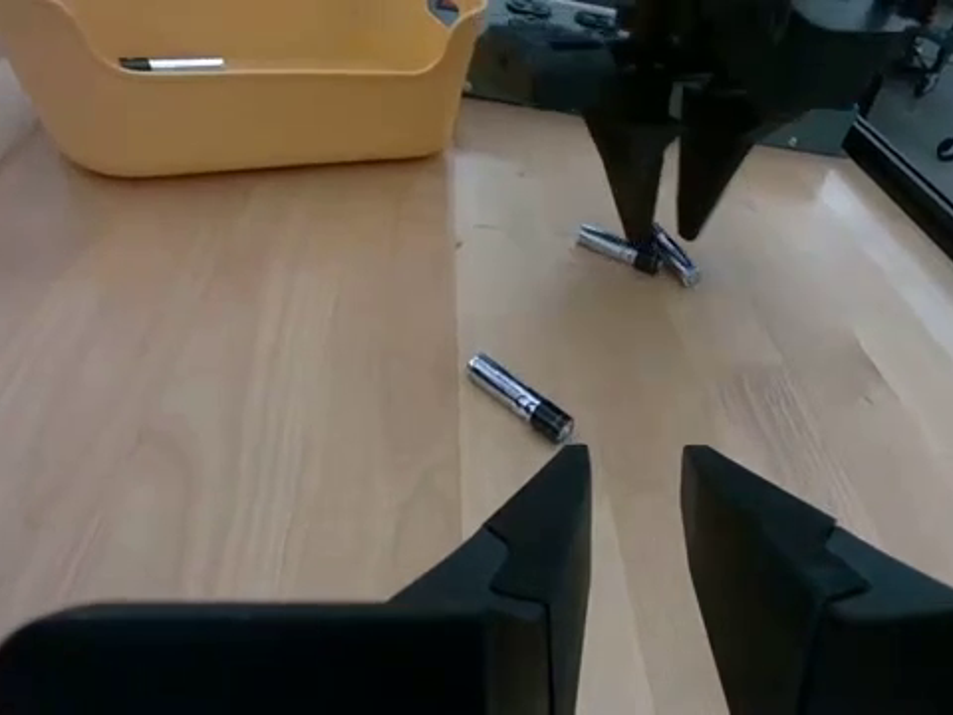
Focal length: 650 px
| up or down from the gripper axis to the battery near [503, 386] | Down. |
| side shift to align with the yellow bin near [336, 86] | 11.7 cm to the left. |
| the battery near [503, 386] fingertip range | 12.0 cm. |
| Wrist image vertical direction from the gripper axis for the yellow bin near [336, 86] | Up. |
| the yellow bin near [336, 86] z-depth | 28.8 cm. |
